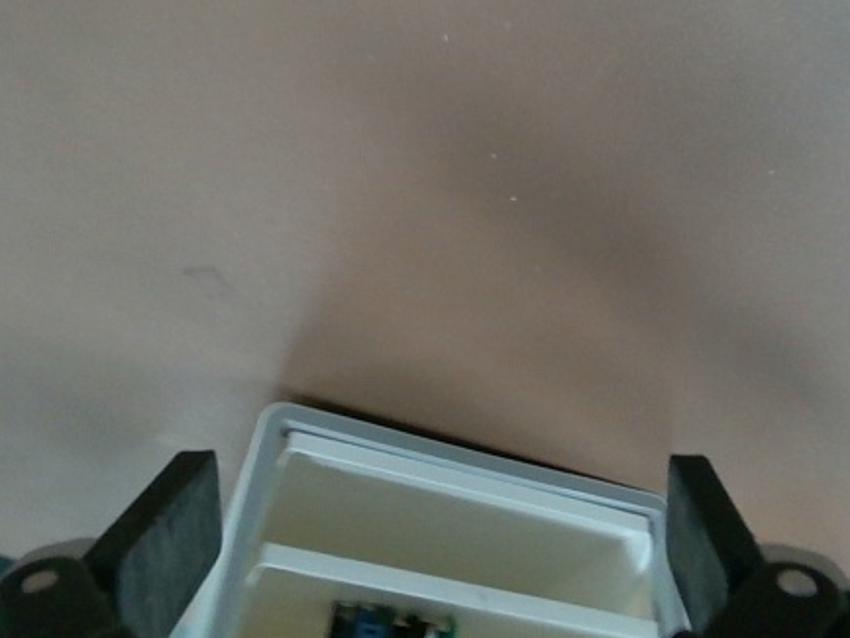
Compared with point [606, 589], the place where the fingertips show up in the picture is higher.
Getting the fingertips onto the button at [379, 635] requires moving 55 millimetres left, 210 millimetres down and 259 millimetres forward.
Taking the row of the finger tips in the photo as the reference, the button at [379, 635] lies below it.
